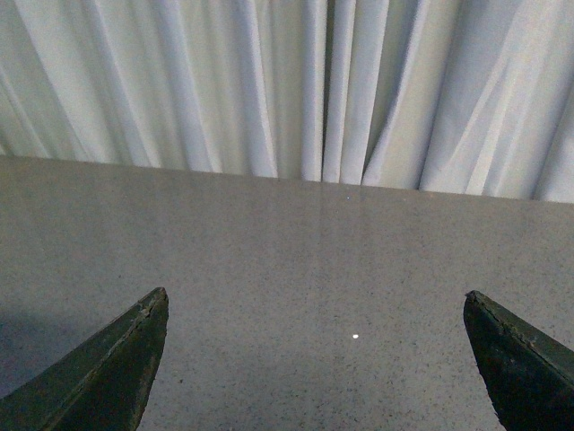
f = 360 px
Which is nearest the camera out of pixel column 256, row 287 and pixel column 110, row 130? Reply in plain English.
Closer: pixel column 256, row 287
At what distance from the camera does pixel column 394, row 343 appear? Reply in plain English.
Its depth is about 363 mm.
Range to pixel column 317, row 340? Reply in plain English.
Its depth is about 369 mm.
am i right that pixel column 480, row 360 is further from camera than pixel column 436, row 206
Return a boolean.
False
